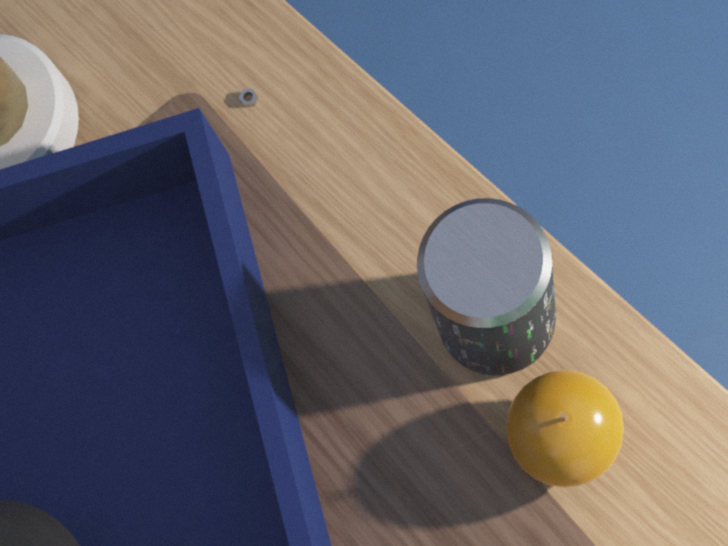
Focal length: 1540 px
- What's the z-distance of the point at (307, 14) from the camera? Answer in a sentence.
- The camera is 64.2 inches from the point at (307, 14).
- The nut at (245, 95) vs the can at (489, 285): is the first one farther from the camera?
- yes
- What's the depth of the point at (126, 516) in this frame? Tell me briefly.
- Maybe 33.7 inches.
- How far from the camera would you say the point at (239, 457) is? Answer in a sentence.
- That's 33.7 inches.
